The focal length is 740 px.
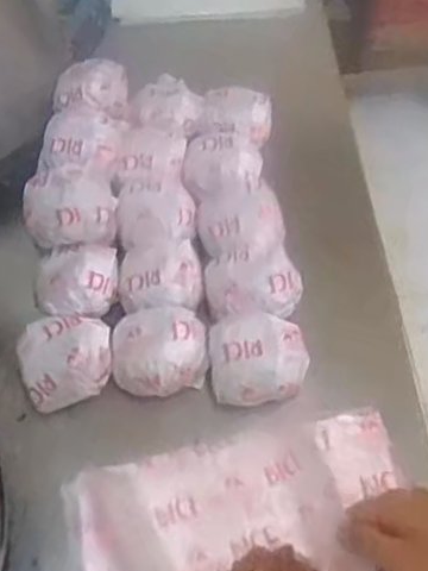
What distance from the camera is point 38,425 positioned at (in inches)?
24.85

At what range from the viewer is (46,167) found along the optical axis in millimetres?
699

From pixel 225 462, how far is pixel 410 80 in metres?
1.61

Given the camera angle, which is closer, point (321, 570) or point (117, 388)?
point (321, 570)

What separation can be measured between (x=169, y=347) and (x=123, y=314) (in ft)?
0.25

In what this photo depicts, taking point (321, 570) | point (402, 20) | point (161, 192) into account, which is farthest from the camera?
point (402, 20)

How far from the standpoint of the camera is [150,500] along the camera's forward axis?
0.61m

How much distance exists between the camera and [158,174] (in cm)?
74.3

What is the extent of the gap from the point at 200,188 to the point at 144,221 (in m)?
0.07

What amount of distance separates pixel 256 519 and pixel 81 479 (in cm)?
14.2

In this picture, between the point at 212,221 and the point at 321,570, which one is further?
the point at 212,221

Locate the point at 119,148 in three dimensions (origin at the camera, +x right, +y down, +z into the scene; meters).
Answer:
(-0.097, -0.141, 0.747)

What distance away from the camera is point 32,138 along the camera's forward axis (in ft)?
2.55

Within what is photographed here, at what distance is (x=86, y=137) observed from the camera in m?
0.70

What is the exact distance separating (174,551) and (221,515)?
0.148 ft

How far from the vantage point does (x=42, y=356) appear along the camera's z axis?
630 mm

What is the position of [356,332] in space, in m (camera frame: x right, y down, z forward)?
(0.129, 0.042, 0.686)

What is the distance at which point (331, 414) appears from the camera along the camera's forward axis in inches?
25.31

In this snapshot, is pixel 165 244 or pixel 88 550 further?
pixel 165 244

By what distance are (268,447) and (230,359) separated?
7.8cm

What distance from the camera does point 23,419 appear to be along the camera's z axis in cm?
65.6

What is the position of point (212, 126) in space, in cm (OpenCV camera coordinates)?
(-0.2, -17.0, 77.9)

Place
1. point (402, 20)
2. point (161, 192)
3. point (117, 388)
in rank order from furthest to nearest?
1. point (402, 20)
2. point (161, 192)
3. point (117, 388)
